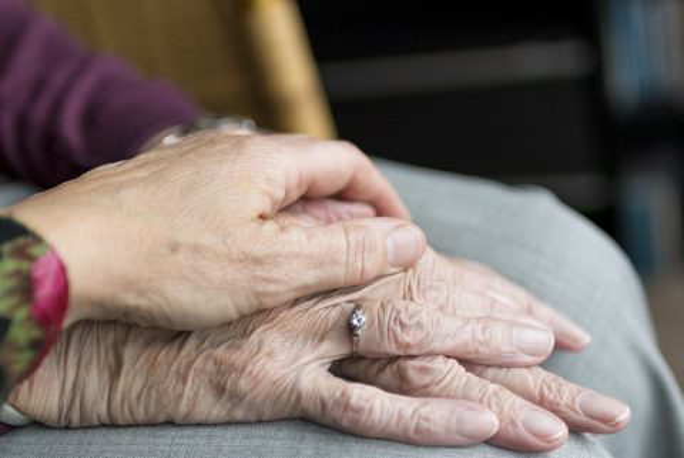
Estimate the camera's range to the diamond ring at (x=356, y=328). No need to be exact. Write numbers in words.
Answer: Thirty-two centimetres.
